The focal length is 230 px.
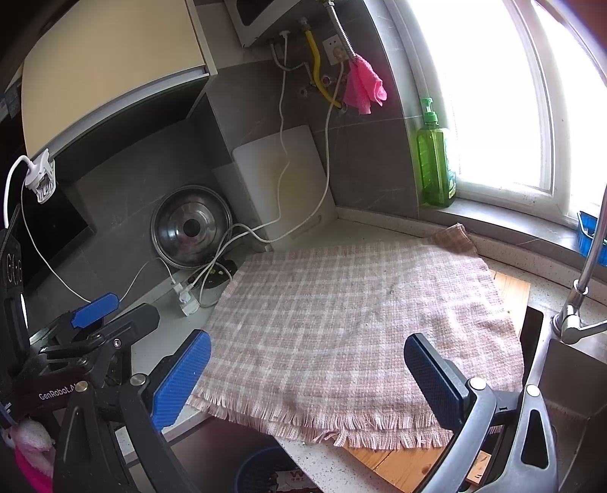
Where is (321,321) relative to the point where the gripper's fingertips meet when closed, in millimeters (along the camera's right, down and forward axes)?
(30, 81, 325)

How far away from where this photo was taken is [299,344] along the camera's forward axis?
0.420m

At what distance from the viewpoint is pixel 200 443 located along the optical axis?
1.269ft

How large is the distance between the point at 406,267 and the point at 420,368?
1.464ft

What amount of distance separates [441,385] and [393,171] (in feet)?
1.965

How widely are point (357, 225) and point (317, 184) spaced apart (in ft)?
0.629

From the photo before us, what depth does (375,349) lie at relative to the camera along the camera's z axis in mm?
349

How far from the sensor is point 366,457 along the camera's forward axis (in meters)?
0.213

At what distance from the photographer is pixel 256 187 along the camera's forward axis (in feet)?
2.076

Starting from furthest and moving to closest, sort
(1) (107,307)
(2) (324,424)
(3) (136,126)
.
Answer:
(3) (136,126)
(2) (324,424)
(1) (107,307)

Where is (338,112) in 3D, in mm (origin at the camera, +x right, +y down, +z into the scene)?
(94, -435, 568)

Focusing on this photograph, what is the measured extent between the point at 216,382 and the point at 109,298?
29.5 cm

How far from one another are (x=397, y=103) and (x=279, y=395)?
2.138ft

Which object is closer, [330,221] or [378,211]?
[378,211]

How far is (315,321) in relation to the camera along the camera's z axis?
1.507 feet

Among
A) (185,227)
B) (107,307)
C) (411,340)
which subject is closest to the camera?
(411,340)

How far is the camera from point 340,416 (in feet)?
0.898

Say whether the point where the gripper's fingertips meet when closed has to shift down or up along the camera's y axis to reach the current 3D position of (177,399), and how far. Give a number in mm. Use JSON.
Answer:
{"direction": "down", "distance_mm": 20}

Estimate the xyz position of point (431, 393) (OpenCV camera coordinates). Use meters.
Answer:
(0.053, 0.055, 0.076)

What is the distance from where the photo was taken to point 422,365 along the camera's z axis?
88mm

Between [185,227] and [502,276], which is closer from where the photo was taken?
[502,276]

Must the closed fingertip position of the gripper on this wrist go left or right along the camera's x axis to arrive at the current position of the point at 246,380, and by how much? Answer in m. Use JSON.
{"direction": "left", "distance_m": 0.110}

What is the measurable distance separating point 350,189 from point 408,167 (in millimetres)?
239

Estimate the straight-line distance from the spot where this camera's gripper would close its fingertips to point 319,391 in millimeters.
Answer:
245

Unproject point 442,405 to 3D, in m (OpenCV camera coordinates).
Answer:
(0.053, 0.055, 0.067)

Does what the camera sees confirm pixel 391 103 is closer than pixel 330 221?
Yes

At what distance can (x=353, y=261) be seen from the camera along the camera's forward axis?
23.12 inches
